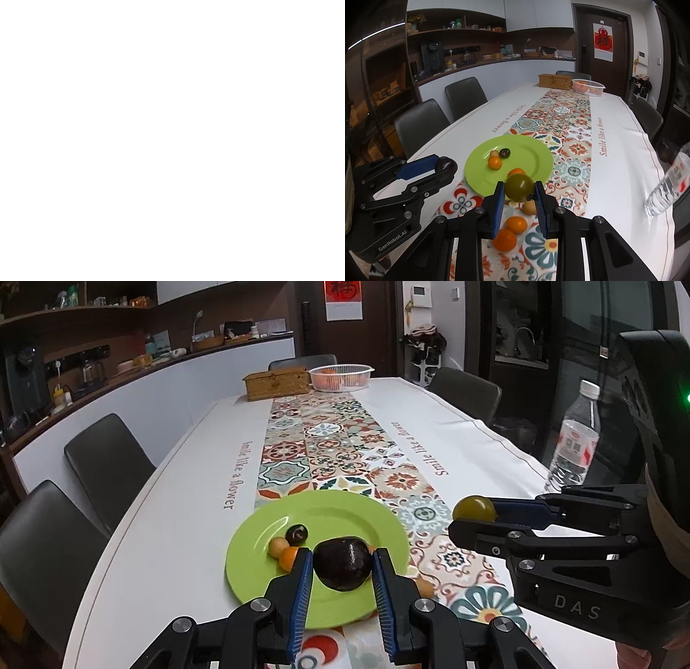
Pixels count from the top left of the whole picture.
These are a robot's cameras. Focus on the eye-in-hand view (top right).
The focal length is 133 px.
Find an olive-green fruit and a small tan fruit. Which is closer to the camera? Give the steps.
Olive-green fruit: at (519, 187), depth ≈ 10.6 cm
Small tan fruit: at (529, 207), depth ≈ 22.1 cm
Compare the depths: 10.6 < 22.1
Closer to the camera: olive-green fruit
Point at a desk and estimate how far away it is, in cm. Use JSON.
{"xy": [625, 140], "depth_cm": 37.8}
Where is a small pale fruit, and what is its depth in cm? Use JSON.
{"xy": [494, 154], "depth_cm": 33.3}
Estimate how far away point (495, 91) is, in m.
1.50
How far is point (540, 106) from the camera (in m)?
0.63
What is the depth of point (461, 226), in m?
0.06
